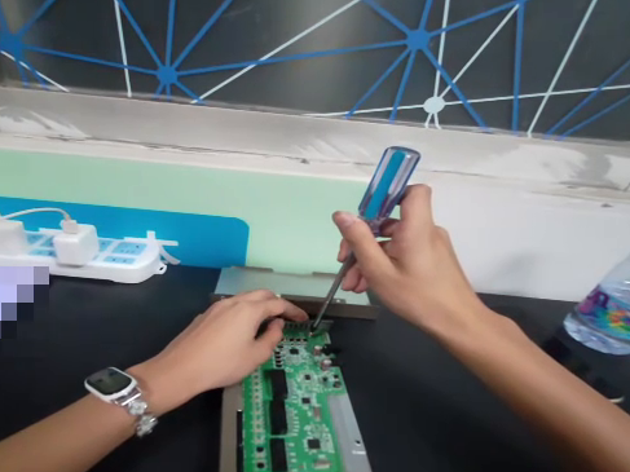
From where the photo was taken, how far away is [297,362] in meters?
0.361

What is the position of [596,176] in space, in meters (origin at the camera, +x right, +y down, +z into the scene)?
(0.342, -0.097, 0.546)

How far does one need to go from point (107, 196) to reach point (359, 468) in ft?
1.336

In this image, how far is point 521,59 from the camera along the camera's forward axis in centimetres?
45.7

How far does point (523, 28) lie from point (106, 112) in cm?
46.2

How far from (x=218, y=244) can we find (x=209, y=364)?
0.814 feet

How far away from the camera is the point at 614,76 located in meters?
0.478

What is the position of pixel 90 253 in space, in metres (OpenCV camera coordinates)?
(-0.252, 0.026, 0.429)

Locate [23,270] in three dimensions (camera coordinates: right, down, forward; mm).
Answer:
(-316, 50, 408)

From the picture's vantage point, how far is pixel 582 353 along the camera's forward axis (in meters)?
0.503

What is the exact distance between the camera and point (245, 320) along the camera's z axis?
312 mm

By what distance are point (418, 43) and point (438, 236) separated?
307mm

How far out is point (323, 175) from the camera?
480 millimetres

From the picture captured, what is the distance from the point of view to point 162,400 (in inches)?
9.95

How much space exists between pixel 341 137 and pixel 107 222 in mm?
316

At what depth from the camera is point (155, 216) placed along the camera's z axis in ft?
1.547

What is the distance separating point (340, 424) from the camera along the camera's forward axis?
313 mm

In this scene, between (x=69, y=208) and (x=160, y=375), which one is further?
(x=69, y=208)

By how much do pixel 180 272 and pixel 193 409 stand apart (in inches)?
9.17
